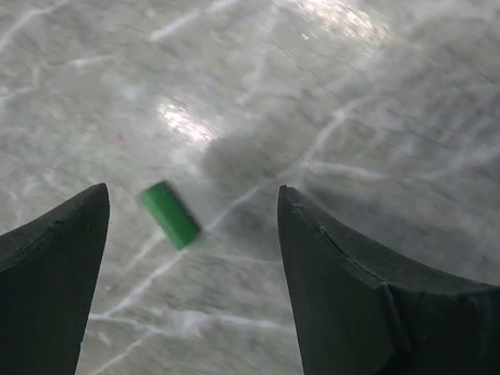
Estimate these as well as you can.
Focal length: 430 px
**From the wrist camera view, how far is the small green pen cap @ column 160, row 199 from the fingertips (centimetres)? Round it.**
4 cm

